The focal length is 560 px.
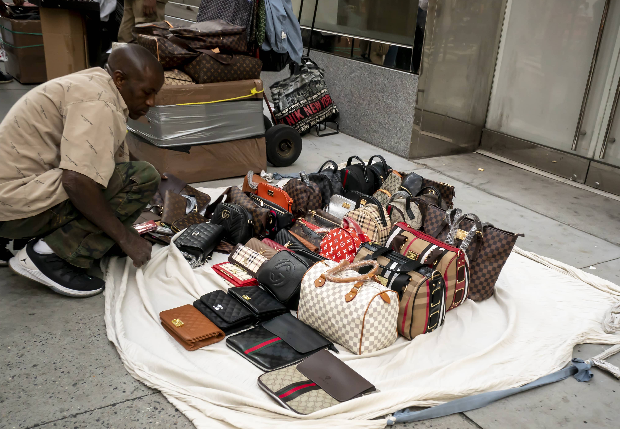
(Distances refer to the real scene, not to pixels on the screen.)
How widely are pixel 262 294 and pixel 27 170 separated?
49.5 inches

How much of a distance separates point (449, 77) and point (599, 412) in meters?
4.03

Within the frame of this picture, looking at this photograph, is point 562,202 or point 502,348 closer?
point 502,348

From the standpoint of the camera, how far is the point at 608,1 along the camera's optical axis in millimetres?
4889

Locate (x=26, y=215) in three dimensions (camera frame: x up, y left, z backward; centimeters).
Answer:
(-1, 134, -267)

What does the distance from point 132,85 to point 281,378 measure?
1536 mm

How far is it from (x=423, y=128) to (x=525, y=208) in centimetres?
151

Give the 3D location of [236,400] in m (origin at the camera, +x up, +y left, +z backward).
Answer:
(-0.70, 0.27, -2.08)

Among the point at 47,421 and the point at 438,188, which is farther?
the point at 438,188

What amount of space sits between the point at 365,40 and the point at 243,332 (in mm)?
4364

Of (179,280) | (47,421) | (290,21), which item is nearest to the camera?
(47,421)

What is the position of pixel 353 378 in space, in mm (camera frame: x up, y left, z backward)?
(-663, -178, -2254)

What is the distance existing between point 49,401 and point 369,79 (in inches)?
187

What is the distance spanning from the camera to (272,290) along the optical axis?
110 inches

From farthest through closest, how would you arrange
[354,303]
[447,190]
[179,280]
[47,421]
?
[447,190], [179,280], [354,303], [47,421]

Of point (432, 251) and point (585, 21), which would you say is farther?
point (585, 21)

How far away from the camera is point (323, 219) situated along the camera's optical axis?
360 cm

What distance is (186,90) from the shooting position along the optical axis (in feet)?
14.0

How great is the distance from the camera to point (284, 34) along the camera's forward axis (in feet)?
16.2

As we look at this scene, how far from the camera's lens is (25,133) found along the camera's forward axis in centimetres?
263

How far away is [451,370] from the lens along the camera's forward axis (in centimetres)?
239

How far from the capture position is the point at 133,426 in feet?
6.52

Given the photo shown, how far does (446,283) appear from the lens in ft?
9.20
